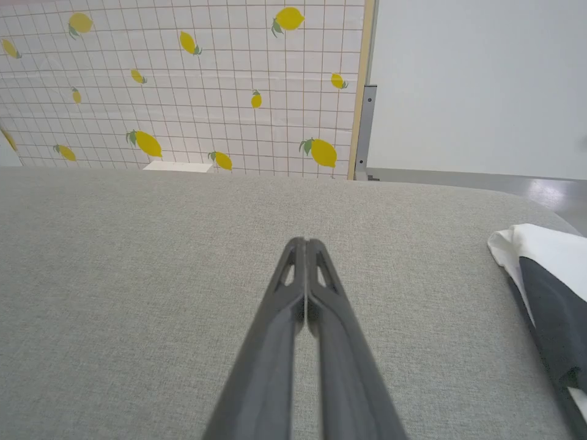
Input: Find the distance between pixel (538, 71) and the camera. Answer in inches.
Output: 34.8
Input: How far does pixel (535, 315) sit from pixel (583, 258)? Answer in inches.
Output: 3.9
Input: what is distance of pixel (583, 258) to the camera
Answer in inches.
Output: 10.6
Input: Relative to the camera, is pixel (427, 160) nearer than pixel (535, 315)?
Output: No.
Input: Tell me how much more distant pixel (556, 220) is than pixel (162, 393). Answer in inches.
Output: 7.7
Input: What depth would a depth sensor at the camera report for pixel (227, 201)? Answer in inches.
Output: 15.8
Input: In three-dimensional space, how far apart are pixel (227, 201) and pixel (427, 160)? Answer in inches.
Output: 36.3
